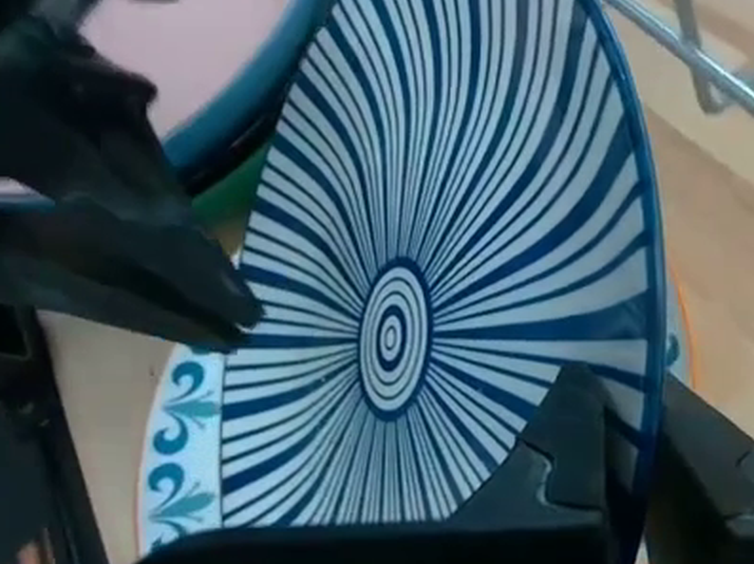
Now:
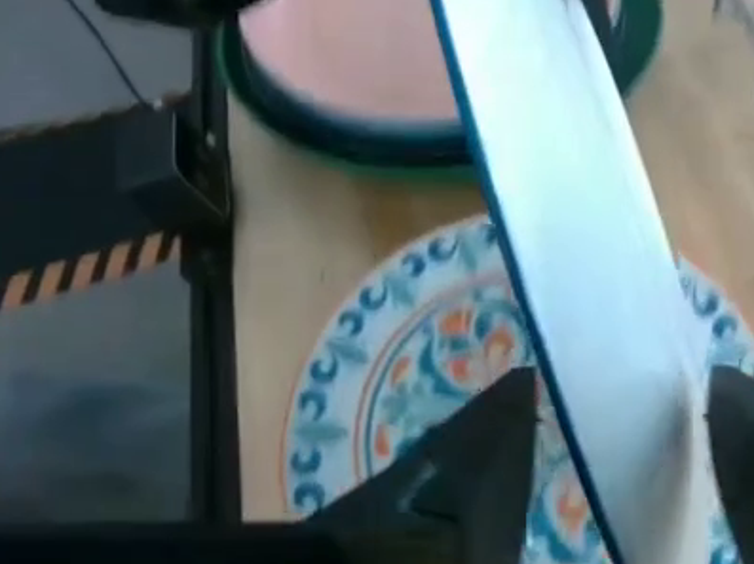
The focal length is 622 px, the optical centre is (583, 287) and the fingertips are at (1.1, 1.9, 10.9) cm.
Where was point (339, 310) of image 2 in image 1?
[166, 373]
